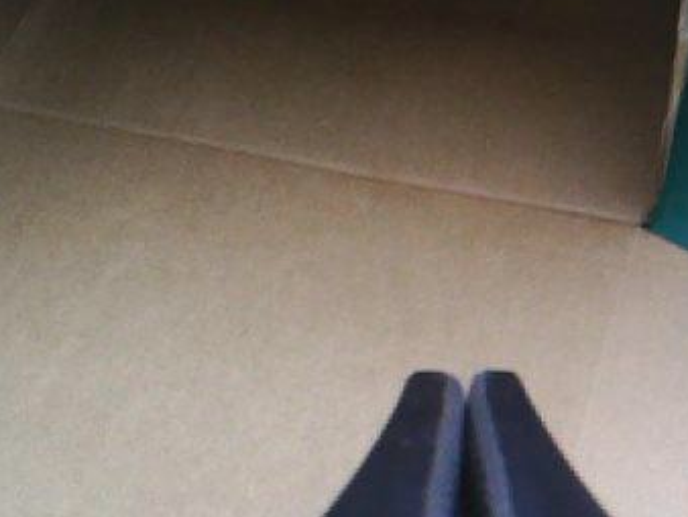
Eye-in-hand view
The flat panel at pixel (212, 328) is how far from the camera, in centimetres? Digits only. 32.7
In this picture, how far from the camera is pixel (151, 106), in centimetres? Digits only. 38.3
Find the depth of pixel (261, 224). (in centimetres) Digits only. 34.3
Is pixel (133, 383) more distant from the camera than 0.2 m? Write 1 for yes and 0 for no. 1
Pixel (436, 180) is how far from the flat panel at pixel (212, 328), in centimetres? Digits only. 8.7
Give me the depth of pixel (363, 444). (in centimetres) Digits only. 29.4
